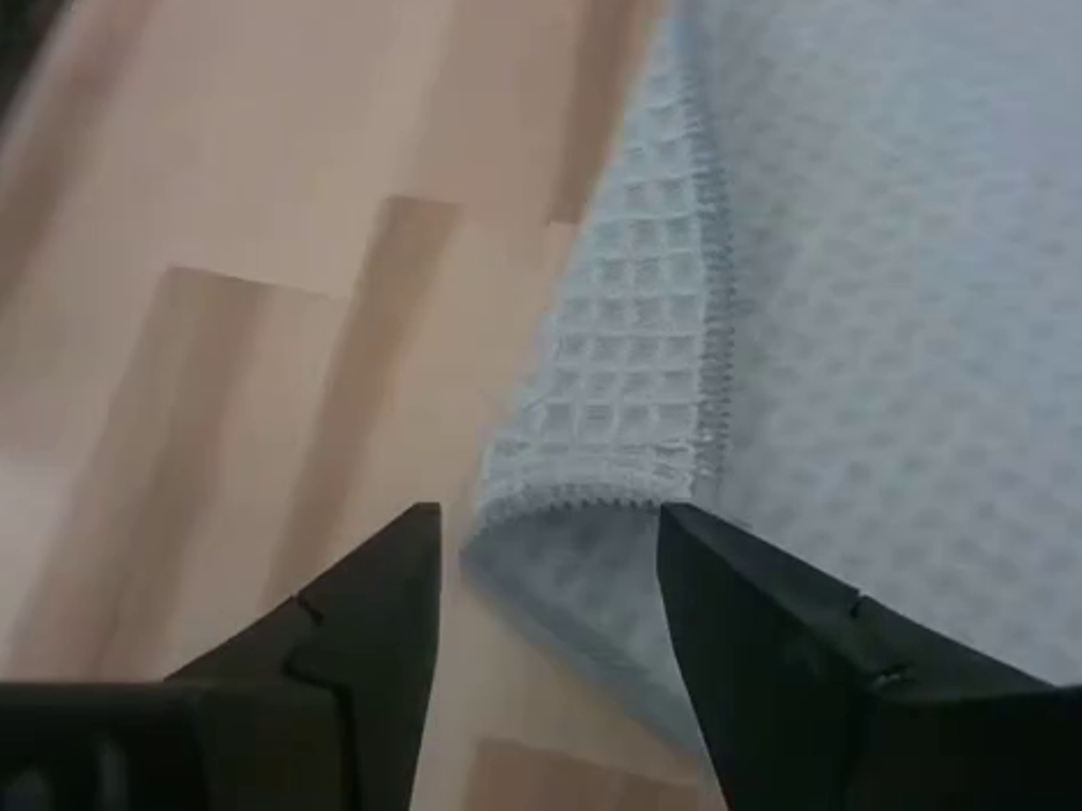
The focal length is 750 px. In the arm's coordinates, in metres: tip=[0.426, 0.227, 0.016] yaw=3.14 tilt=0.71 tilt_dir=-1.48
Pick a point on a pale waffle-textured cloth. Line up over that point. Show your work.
Pale waffle-textured cloth: at (878, 339)
Spot straight below the gripper: (550, 554)
Gap right in the image ≈ 0.064 m
Gap up in the image ≈ 0.041 m
Image right, in the arm's axes = (cos(yaw), sin(yaw)) = (cos(3.14), sin(3.14)) = (-1.000, 0.002)
Image up, in the arm's axes = (-sin(yaw), cos(yaw)) = (-0.002, -1.000)
Move = gap right · image right + gap up · image up = 0.064 · (-1.000, 0.002) + 0.041 · (-0.002, -1.000) = (-0.064, -0.041) m
New position = tip + move = (0.426, 0.227) + (-0.064, -0.041) = (0.362, 0.186) m
Distance to move = √((-0.064)² + (-0.041)²) = 0.076 m
Lined up already (within 0.02 m)? 0.076 ≥ 0.02, so no
